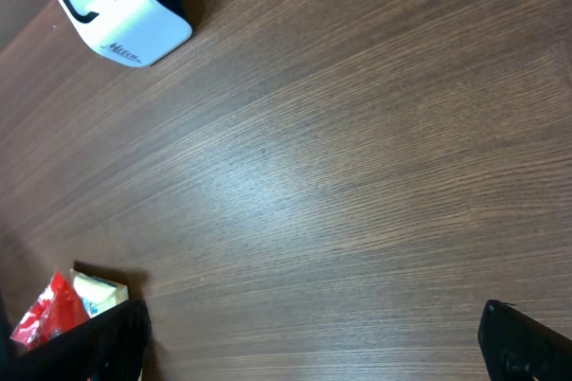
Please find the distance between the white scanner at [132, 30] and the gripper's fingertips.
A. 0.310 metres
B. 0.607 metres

A

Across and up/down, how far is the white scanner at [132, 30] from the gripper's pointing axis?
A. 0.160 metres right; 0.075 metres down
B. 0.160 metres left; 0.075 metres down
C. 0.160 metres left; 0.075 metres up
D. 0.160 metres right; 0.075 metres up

C

